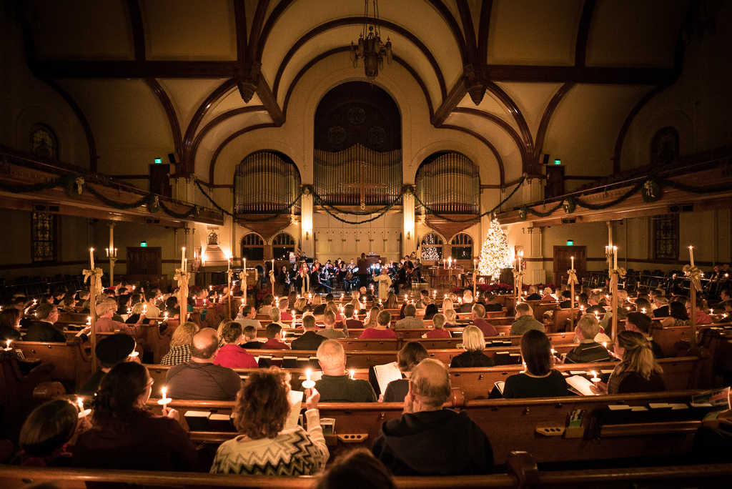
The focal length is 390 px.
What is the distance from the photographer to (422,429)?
6.12 ft

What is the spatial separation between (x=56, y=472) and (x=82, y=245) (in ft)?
58.6

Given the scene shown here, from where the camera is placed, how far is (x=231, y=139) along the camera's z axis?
1880 centimetres

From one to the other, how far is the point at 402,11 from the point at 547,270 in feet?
41.3

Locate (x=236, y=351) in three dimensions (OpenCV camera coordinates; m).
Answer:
(-1.29, 1.06, 3.84)

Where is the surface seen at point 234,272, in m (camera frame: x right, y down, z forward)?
(-5.80, 1.21, 16.97)

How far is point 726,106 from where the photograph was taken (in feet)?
37.5

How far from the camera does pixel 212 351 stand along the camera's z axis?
298 cm

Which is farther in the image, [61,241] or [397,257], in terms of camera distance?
[397,257]

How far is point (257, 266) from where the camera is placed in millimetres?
17922

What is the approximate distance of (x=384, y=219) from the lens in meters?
20.3

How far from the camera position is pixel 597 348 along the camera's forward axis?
13.3 ft

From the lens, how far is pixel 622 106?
1542 centimetres

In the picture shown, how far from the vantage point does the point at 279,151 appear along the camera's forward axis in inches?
762

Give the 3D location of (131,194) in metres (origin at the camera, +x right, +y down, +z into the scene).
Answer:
(-7.13, -1.51, 11.70)

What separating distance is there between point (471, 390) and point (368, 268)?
535 inches

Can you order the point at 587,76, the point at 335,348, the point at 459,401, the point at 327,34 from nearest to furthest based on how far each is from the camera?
the point at 459,401, the point at 335,348, the point at 587,76, the point at 327,34

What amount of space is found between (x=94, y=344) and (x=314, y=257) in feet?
50.8

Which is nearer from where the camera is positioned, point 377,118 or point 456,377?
point 456,377

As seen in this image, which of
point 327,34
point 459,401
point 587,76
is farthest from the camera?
point 327,34

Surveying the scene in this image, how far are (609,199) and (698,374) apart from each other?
8.58 m

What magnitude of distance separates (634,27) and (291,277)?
15.1 m

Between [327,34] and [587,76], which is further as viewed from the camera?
[327,34]
